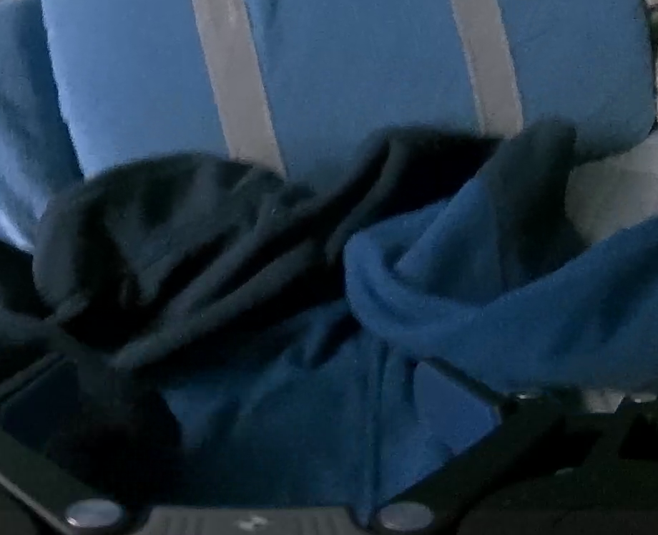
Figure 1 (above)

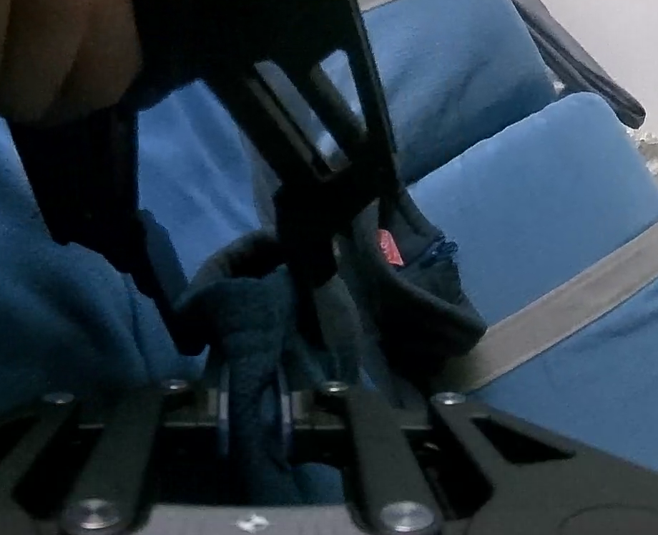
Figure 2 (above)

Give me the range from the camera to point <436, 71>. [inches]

19.8

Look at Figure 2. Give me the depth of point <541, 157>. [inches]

19.2

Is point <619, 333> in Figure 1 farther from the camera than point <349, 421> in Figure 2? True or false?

True.

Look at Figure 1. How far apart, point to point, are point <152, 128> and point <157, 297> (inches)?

6.9

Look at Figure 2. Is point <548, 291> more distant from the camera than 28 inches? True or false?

False.

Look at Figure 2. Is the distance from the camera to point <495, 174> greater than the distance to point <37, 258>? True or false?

True.

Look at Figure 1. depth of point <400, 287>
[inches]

11.6

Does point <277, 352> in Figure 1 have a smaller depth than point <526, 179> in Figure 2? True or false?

True.

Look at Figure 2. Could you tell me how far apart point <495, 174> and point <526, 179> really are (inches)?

1.2

